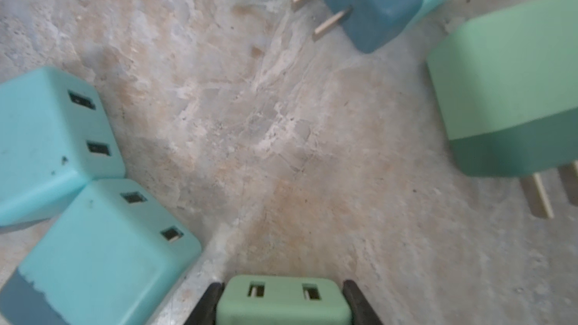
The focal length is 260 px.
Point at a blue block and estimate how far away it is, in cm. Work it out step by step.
Location: (79, 299)
Endpoints: (46, 233), (148, 319)
Size in the image = √((148 - 46)² + (319 - 233)²) = 133 px
Physical size ≈ 4.0 cm
Distance = focal length · physical size / size in the image = 260 · 4.0 / 133 = 7.8 cm
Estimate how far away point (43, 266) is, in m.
0.078
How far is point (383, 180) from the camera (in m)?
0.100
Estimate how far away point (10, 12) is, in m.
0.112
